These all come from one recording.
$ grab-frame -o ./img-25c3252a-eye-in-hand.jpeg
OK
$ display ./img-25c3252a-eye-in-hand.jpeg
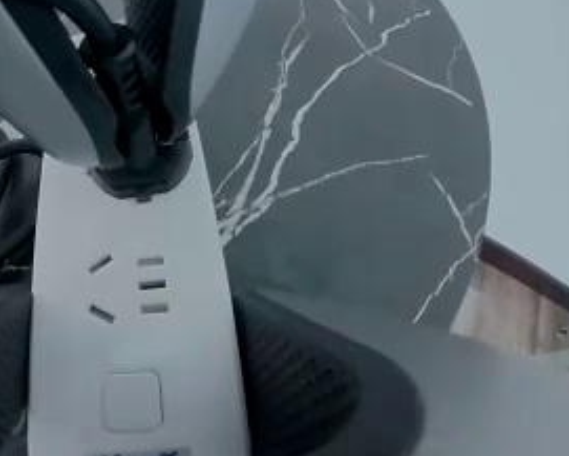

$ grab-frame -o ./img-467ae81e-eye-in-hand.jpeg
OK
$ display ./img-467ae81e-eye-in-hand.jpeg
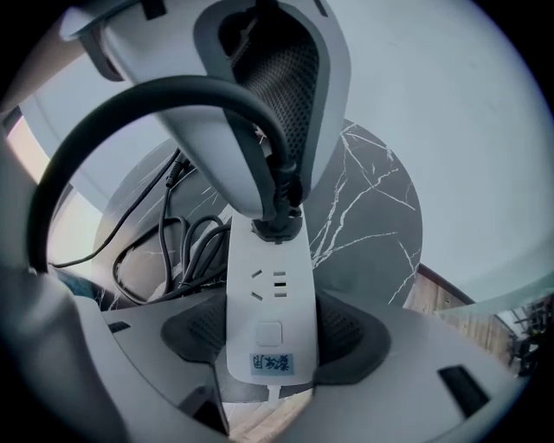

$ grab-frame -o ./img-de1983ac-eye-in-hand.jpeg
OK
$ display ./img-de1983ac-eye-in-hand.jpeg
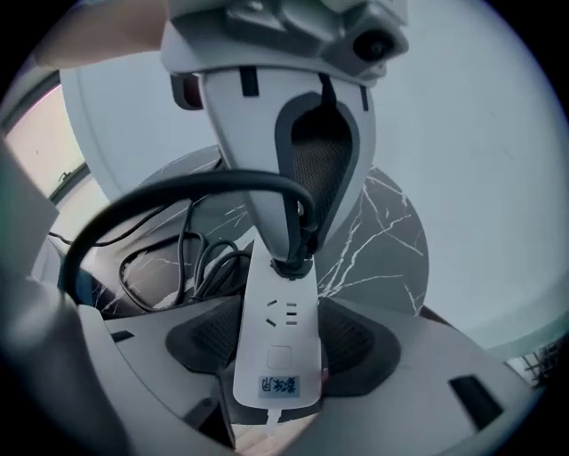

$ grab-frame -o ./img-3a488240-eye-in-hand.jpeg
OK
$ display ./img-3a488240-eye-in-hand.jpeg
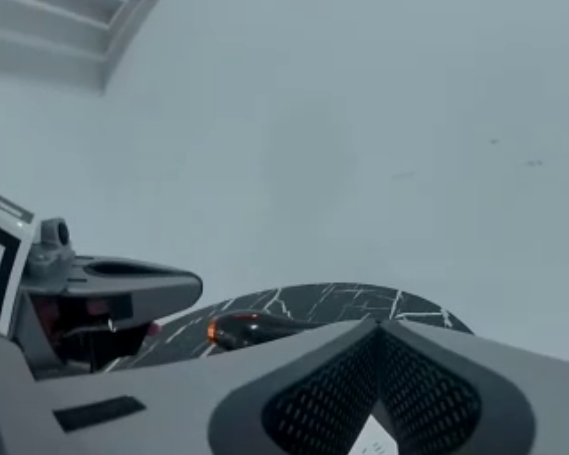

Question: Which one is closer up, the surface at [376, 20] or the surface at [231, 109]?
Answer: The surface at [376, 20]

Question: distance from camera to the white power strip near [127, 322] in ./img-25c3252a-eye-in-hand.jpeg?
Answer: 2.5 inches

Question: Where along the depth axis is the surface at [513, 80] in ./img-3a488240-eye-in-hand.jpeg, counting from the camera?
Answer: 18.2 inches

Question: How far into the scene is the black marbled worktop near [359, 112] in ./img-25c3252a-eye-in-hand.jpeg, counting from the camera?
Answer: 6.4 inches

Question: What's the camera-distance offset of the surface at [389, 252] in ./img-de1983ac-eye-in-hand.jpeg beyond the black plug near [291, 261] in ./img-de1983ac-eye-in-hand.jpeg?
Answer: 1.8 inches

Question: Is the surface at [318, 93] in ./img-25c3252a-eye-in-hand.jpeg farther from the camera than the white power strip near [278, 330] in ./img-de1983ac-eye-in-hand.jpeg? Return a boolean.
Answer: True

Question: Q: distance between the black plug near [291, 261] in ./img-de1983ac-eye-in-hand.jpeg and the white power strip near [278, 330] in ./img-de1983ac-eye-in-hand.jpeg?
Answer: 2.1 inches

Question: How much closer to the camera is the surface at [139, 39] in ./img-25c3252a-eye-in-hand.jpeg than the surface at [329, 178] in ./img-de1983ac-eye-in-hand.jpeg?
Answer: 0.8 inches

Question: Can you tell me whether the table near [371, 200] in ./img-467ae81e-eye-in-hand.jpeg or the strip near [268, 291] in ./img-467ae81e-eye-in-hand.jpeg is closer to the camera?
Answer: The strip

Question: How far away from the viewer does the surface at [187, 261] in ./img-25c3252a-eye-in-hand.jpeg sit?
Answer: 2.9 inches

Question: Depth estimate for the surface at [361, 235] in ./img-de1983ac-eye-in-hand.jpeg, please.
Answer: 6.6 inches

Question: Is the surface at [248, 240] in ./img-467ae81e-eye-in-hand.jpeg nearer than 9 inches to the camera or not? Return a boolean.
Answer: True

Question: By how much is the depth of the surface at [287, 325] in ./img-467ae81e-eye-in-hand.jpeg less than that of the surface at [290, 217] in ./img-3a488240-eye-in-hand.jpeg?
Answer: 29.7 inches

